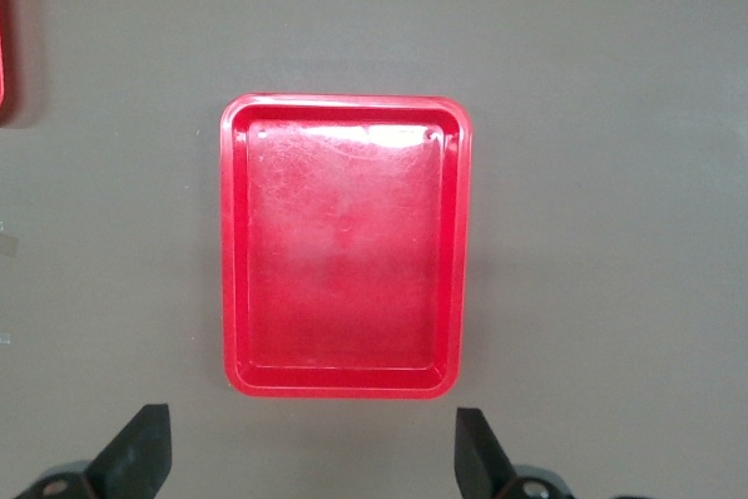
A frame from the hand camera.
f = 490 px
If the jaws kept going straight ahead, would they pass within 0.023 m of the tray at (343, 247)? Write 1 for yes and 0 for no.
1

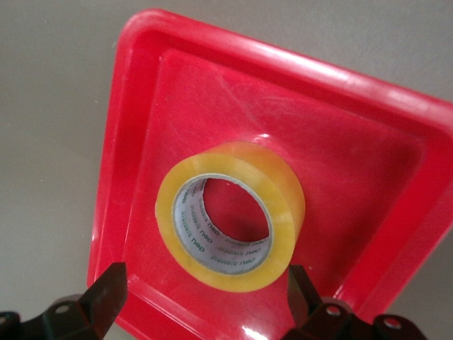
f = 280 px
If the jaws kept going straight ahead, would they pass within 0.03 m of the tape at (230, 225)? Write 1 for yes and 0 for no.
1

